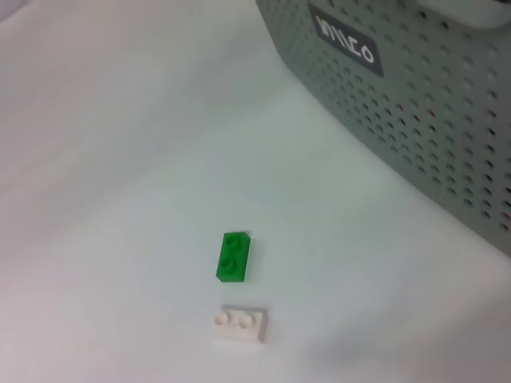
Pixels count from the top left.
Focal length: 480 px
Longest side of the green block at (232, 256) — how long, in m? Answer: 0.03
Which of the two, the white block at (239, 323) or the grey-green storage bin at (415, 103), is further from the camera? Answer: white block
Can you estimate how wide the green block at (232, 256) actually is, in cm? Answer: 2
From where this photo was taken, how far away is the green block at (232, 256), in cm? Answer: 31
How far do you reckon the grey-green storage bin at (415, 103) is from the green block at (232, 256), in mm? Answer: 148
